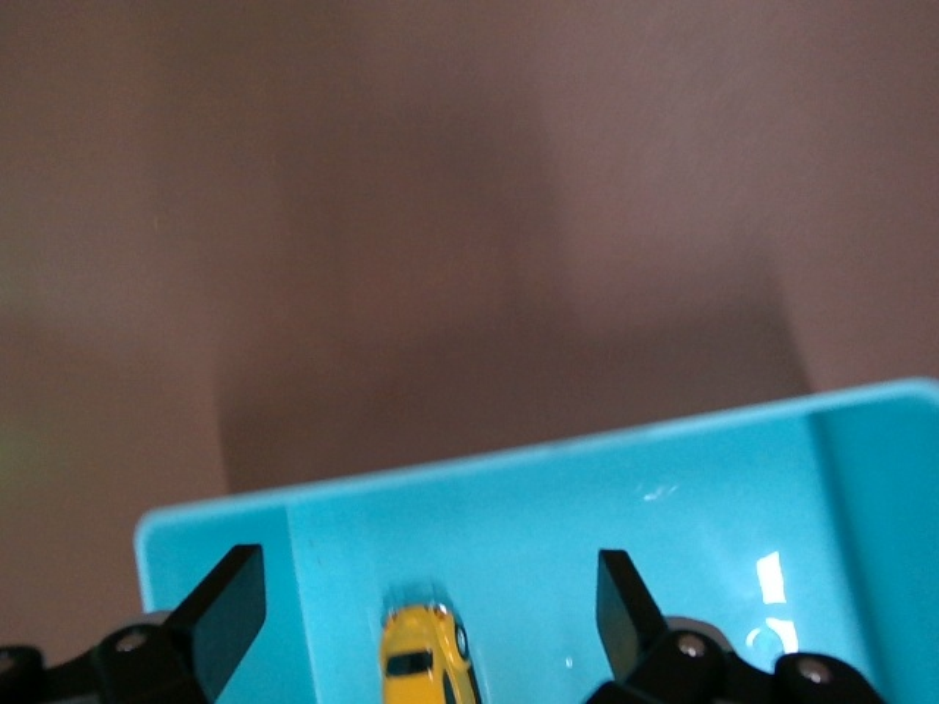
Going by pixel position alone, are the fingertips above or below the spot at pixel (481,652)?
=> Above.
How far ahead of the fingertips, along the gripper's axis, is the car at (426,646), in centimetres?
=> 11.4 cm.
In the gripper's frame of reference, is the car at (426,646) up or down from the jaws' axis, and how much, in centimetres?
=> 10.4 cm down.
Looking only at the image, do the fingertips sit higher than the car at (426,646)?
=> Yes.
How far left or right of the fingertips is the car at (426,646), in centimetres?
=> 1.2 cm left.
